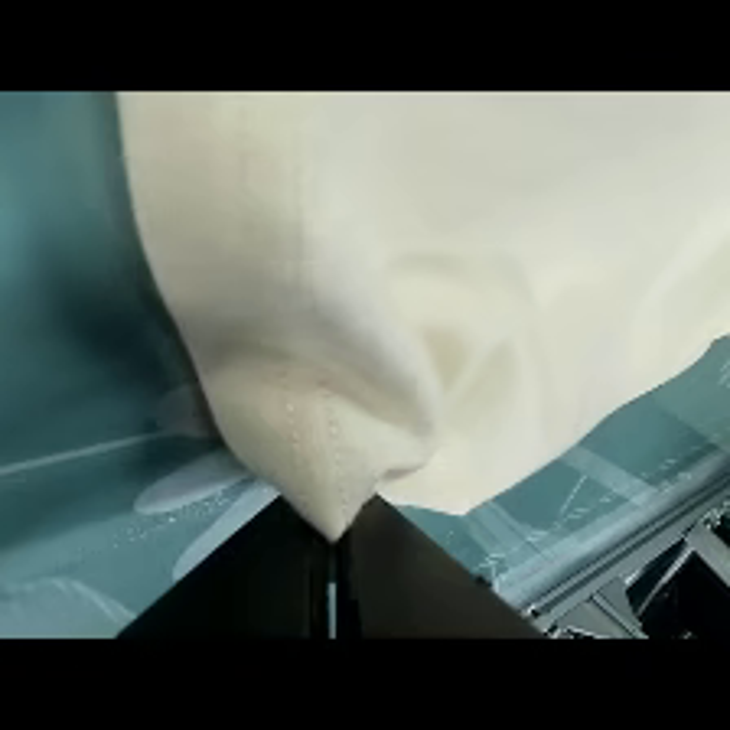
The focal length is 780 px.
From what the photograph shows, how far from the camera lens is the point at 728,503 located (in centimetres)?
49.7
